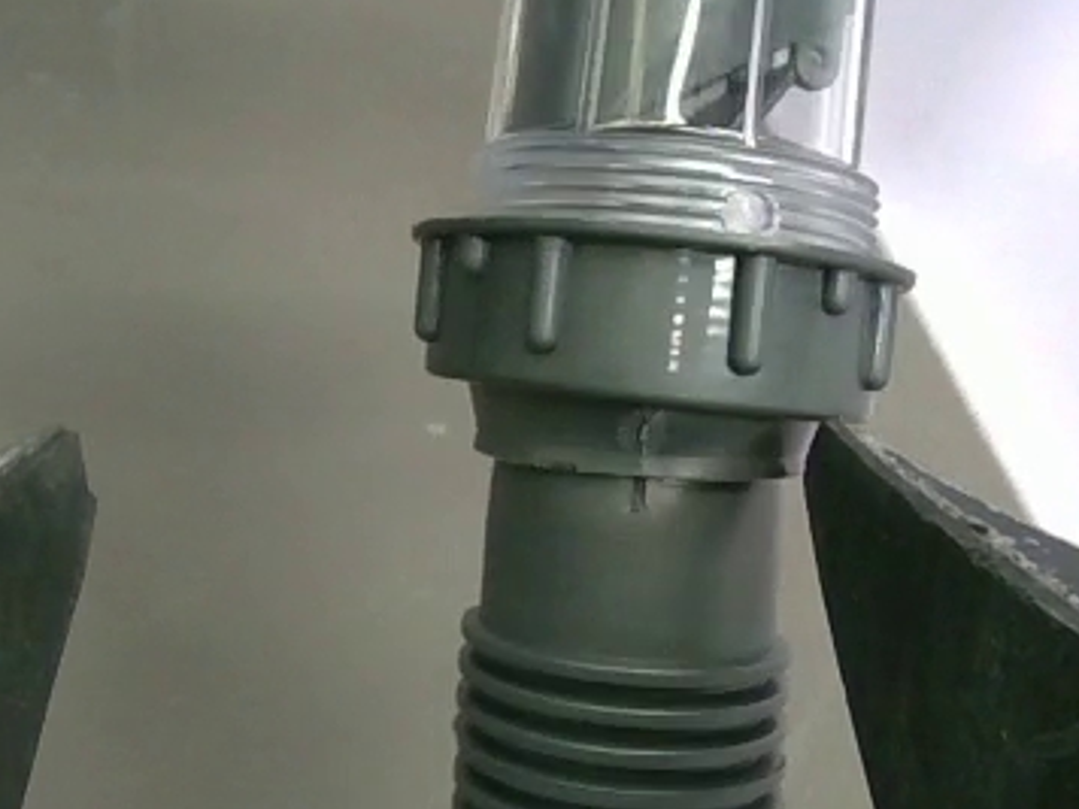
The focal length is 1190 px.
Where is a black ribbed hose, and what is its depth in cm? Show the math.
Position in the image: (619, 728)
Opposite edges: (458, 735), (779, 748)
Size in pixels = sqrt((779 - 458)**2 + (748 - 735)**2) = 321 px
Physical size ~ 3.9 cm
Depth = focal length * physical size / size in pixels = 1190 * 3.9 / 321 = 14.5 cm
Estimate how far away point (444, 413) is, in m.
0.402
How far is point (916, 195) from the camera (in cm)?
72.4
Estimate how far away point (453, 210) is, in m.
0.461
